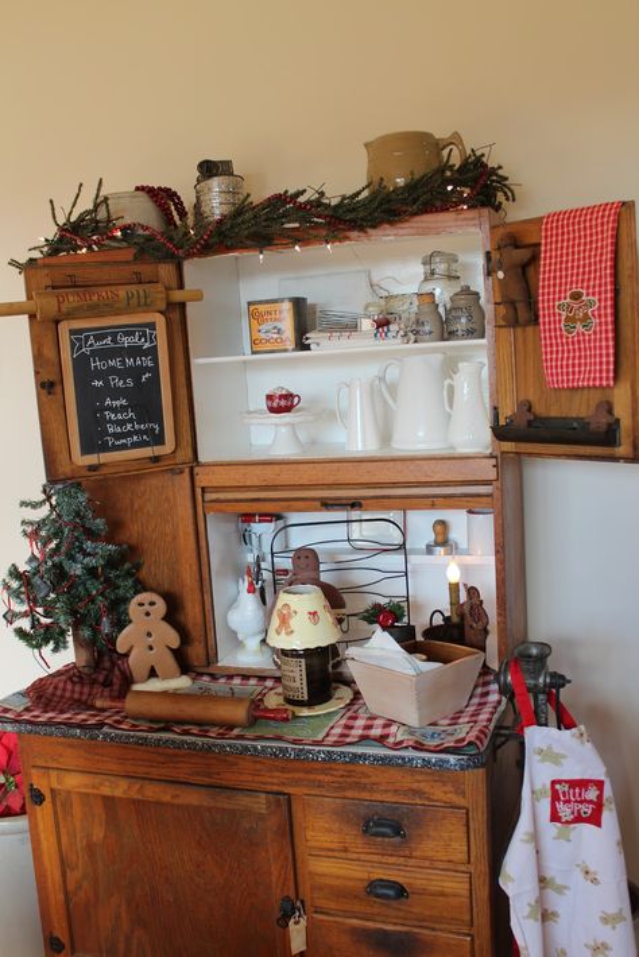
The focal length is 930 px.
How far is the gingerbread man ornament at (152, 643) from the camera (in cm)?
209.6
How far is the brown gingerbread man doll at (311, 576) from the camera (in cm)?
208.6
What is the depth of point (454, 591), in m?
2.00
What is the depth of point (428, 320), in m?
2.00
